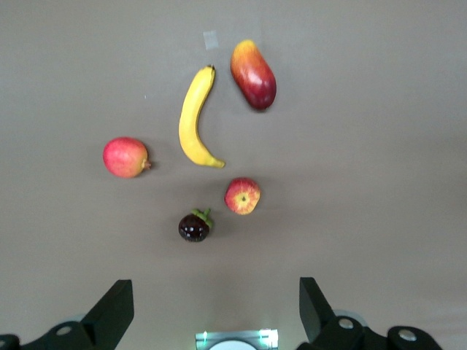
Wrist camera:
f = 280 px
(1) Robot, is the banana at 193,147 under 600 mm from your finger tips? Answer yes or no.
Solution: yes
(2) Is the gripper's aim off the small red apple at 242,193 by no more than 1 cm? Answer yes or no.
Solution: no
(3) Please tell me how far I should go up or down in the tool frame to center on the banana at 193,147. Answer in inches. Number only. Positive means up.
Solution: 3.4
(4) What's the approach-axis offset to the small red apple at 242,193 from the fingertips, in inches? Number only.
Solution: 14.2
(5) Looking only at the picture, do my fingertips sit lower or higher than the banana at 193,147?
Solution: lower
